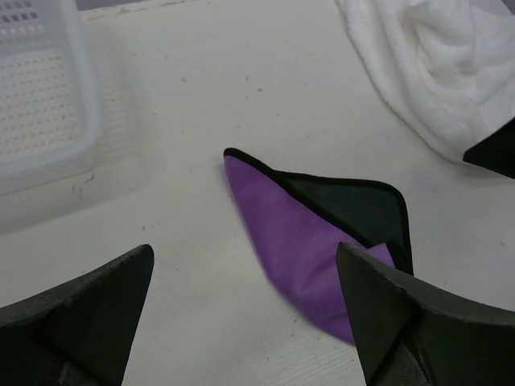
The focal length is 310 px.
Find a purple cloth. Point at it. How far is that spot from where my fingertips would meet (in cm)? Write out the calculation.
Where the fingertips would meet: pixel (245, 247), depth: about 14.8 cm
Purple cloth: pixel (295, 243), depth: about 37.2 cm
Ahead = object depth - fingertip depth = 37.2 - 14.8 = 22.4 cm
Right of the fingertips: about 4.7 cm
Down from the fingertips: about 3.2 cm
Distance = sqrt(ahead^2 + right^2 + down^2) = sqrt(22.4^2 + 4.7^2 + 3.2^2) = 23.1 cm
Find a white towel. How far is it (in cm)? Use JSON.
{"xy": [438, 56], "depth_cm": 45.5}
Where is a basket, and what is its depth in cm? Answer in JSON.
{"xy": [51, 120], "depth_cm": 39.1}
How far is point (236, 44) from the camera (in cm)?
47.2
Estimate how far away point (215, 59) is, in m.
0.457
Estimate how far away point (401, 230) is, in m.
0.406
